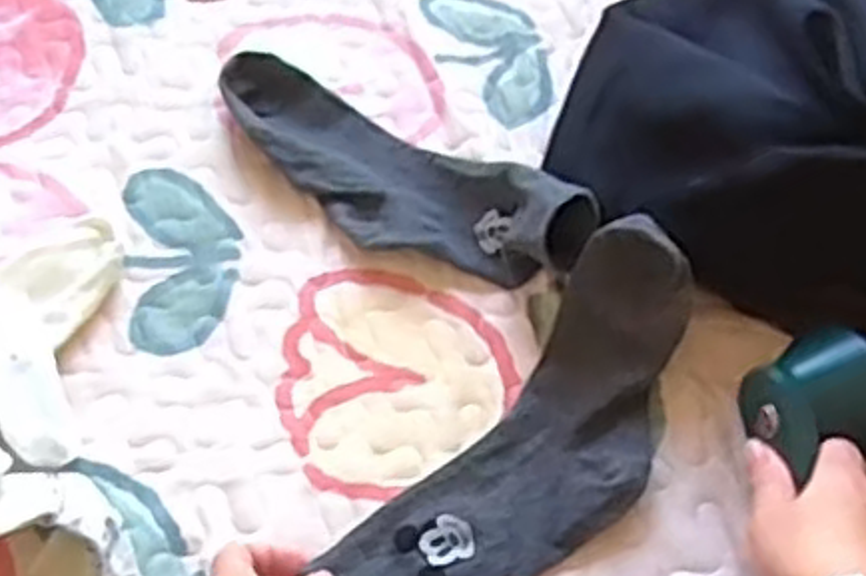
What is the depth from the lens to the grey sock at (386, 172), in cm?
66.2
